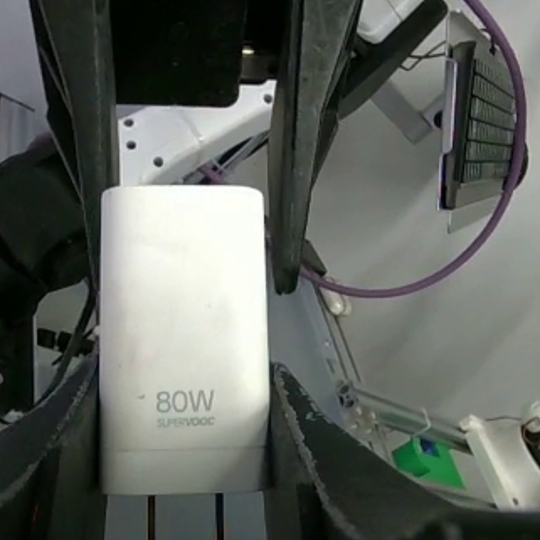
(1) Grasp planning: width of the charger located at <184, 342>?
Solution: Edge to edge, the charger located at <184, 342> spans 1.2 inches.
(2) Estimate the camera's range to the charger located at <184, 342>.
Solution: The camera sees the charger located at <184, 342> at a depth of 4.7 inches.
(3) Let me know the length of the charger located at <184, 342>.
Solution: The longest measurement of the charger located at <184, 342> is around 2.2 inches.
